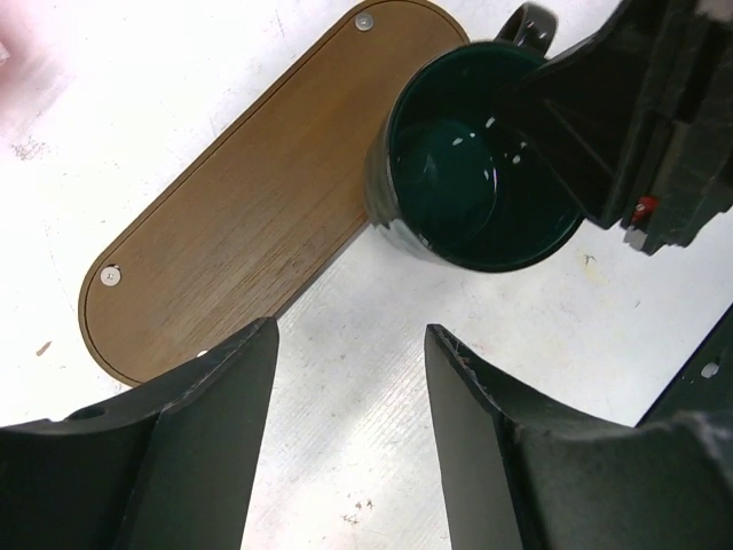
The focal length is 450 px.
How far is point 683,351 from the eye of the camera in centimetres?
32.9

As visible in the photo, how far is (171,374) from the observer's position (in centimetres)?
9.7

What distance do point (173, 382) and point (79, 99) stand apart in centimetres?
28.6

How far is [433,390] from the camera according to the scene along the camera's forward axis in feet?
0.427

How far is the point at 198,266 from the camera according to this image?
27.3 centimetres

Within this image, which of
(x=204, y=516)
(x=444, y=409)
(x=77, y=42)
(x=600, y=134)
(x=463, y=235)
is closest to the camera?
(x=204, y=516)

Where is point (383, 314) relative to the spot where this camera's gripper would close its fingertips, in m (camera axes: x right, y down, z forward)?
(0.018, 0.006, 0.159)

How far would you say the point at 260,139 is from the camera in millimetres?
277

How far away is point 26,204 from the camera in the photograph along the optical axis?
28.9 cm

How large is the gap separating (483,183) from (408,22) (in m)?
0.125

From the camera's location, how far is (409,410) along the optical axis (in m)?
0.309

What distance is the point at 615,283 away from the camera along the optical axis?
0.324m

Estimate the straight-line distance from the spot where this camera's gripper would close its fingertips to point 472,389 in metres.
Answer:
0.066

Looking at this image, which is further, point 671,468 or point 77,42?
point 77,42

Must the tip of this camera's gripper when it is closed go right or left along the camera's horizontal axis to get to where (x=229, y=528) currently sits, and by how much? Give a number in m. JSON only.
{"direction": "left", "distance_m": 0.026}

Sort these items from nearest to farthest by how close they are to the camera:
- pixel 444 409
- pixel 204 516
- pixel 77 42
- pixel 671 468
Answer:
1. pixel 671 468
2. pixel 204 516
3. pixel 444 409
4. pixel 77 42

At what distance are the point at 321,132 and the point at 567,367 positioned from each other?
23.4cm

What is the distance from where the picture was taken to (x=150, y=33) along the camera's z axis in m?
0.298

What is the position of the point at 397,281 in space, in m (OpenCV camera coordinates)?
(0.023, 0.001, 0.310)

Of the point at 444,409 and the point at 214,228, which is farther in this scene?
the point at 214,228

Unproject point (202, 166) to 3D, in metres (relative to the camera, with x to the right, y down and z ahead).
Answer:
(-0.099, -0.069, 0.273)

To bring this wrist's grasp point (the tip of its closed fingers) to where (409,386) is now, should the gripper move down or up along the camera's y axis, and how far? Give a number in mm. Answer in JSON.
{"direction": "down", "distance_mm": 56}

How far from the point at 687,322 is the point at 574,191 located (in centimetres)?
23.6

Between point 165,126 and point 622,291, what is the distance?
340 millimetres

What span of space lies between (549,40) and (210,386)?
19.3cm

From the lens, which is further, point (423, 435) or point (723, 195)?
point (423, 435)

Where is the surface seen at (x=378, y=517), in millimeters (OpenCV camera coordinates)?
(10, 162, 306)
